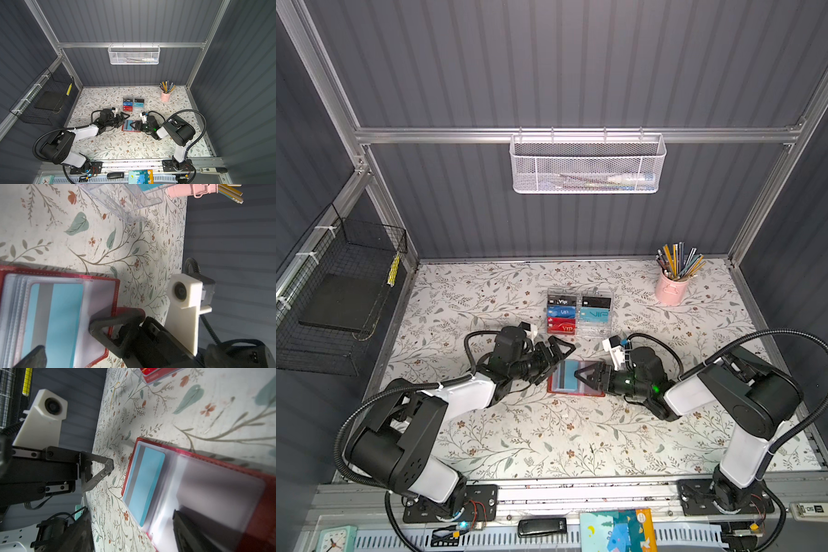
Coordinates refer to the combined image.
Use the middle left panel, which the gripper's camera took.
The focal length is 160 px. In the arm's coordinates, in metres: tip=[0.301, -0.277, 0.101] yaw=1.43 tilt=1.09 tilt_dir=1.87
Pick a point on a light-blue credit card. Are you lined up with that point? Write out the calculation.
Light-blue credit card: at (59, 324)
Spot straight below the gripper: (45, 325)
Gap right in the picture: about 0.014 m
Gap up in the picture: about -0.004 m
Picture right, in the arm's axes = (cos(yaw), sin(yaw)) = (cos(1.43), sin(1.43)) = (0.140, 0.990)
Picture up, in the arm's axes = (-sin(yaw), cos(yaw)) = (-0.990, 0.140)
Move = gap right * picture right + gap up * picture up = 0.014 * (0.140, 0.990) + (-0.004) * (-0.990, 0.140) = (0.006, 0.013) m
Goal = tip + move = (0.301, -0.277) + (0.006, 0.013) = (0.307, -0.264) m
Distance to move = sqrt(0.006^2 + 0.013^2) = 0.014 m
Lined up (within 0.02 m)? 0.014 < 0.02, so yes
